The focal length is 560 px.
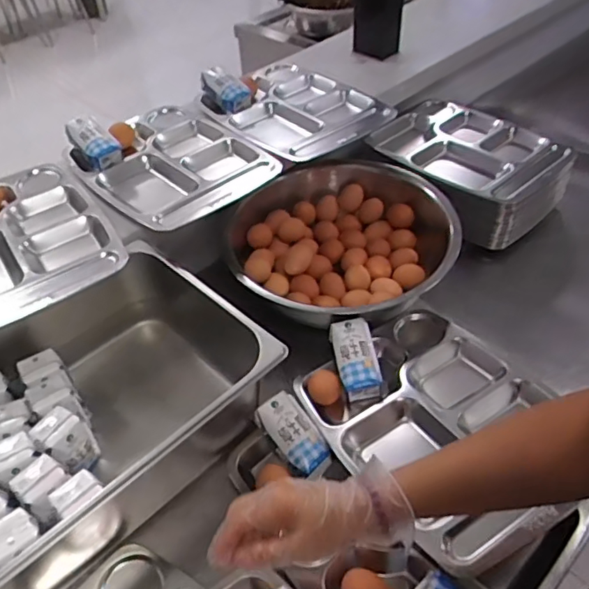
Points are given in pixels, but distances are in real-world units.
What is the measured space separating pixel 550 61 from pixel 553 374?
1.216 meters

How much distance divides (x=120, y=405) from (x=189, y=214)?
0.923ft

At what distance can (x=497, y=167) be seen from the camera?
100.2cm

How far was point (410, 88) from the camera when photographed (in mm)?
1200

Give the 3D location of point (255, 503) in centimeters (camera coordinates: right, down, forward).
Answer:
(-3.2, 17.1, 45.5)

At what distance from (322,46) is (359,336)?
0.806 metres

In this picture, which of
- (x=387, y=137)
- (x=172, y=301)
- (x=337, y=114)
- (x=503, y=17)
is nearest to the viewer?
(x=172, y=301)

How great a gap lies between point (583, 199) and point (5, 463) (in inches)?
40.07

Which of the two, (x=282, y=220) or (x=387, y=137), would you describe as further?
(x=387, y=137)

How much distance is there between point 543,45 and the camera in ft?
5.007

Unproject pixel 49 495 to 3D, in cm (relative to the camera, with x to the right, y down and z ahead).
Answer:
(-25.7, 21.0, 58.3)

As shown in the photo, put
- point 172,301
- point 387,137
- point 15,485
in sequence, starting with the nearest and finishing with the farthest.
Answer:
point 15,485
point 172,301
point 387,137

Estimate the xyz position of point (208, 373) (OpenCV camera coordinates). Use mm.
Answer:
(-121, 111, 782)

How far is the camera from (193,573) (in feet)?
2.030

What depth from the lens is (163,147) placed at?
94.5cm

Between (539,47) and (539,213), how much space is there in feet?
2.545

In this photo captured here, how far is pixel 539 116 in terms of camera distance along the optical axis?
135.3 cm

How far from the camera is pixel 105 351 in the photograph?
81.1cm

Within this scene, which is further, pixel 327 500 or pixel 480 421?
pixel 480 421

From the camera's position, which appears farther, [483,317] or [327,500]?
[483,317]

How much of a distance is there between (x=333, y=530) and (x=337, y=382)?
0.985ft

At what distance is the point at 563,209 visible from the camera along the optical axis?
101.9cm

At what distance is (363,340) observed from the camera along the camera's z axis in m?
0.731
